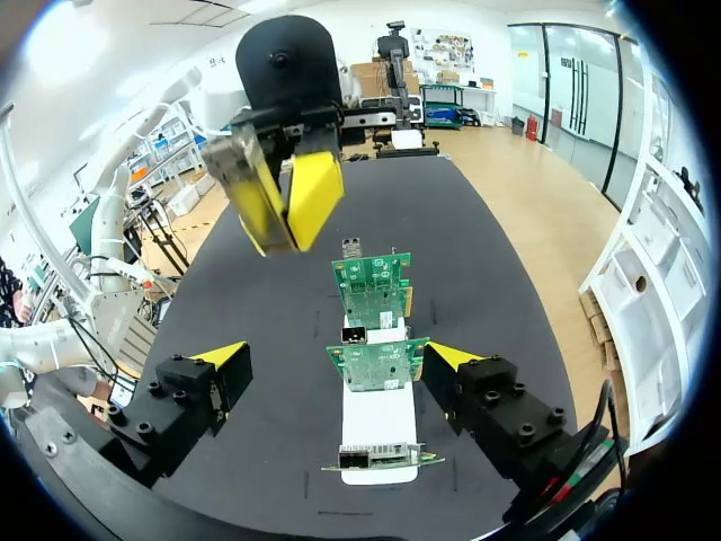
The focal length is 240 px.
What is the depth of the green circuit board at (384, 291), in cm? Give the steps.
Real size ≈ 6.9 cm
Opposite edges: (340, 296), (412, 288)
Apparent size = √((412 - 340)² + (296 - 288)²) = 72 px
Depth = focal length × real size / apparent size = 240 × 6.9 / 72 = 23.0 cm
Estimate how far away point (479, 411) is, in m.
0.052
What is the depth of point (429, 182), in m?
0.550
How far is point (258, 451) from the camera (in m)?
0.204
